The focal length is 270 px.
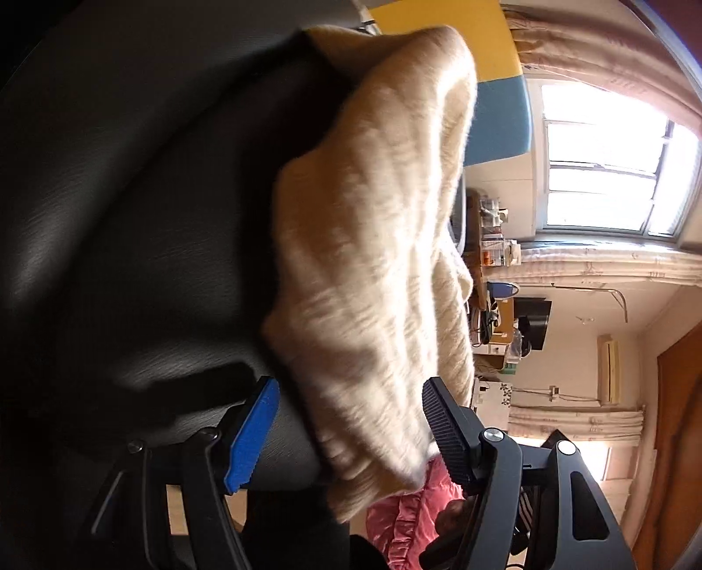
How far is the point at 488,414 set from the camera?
2436 millimetres

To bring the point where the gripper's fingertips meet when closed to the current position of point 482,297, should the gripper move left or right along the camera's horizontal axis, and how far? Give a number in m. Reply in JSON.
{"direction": "right", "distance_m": 0.767}

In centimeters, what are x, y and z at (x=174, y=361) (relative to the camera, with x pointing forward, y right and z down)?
(8.5, -6.7, 2.2)

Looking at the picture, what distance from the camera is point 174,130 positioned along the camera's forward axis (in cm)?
7.6

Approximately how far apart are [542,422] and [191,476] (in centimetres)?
330.3

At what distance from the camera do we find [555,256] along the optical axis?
1.37 metres

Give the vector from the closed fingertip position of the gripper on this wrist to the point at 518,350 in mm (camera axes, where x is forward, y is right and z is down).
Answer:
(2041, 1597, 398)

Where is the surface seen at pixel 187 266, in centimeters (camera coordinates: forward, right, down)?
(9.1, -6.4, -1.5)

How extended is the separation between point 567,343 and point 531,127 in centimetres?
248.5

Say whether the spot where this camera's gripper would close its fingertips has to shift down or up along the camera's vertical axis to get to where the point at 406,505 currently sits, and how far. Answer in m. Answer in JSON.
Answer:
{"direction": "down", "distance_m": 0.791}

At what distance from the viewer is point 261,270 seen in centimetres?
12.0

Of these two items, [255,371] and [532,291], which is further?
[532,291]

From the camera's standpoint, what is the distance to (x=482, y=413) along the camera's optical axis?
8.066 feet

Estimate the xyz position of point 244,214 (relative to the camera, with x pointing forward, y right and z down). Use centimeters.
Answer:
(11.1, -4.8, -4.1)

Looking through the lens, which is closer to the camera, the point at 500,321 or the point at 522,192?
the point at 522,192

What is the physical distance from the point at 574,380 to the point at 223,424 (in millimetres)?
3414

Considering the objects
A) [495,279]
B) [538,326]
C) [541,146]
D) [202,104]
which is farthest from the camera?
[538,326]

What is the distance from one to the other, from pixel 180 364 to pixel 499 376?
324.0 cm

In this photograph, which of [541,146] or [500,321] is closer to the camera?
[541,146]

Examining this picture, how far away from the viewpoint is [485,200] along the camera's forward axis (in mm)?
1338

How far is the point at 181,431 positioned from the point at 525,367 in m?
3.24

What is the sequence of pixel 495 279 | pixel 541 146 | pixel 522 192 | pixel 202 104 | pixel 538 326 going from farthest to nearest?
pixel 538 326 > pixel 495 279 > pixel 522 192 > pixel 541 146 > pixel 202 104

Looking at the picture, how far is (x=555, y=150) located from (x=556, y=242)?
0.68 metres

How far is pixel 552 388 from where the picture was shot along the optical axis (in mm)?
2325

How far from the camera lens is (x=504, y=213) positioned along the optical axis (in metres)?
1.38

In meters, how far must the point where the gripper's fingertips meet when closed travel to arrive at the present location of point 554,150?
1.69

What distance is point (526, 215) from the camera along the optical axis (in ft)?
4.57
